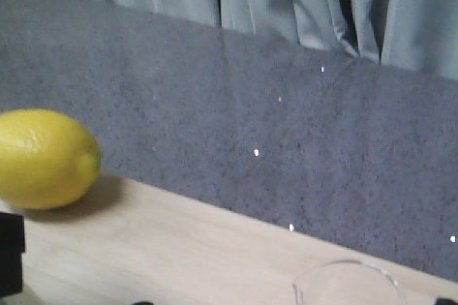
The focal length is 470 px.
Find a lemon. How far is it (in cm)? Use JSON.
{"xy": [46, 154], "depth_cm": 29.8}
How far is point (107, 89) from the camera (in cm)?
52.0
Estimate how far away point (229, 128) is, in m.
0.465
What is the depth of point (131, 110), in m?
0.486
